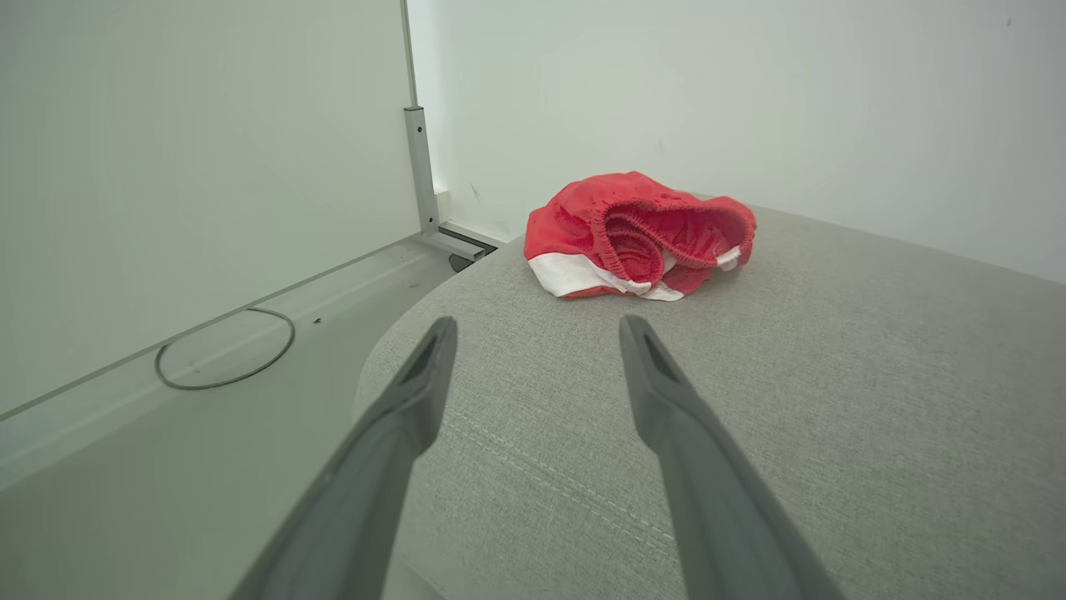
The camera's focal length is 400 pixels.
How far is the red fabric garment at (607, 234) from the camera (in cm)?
31.9
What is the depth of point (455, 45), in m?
0.871
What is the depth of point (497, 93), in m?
0.866
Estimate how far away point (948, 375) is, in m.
0.250
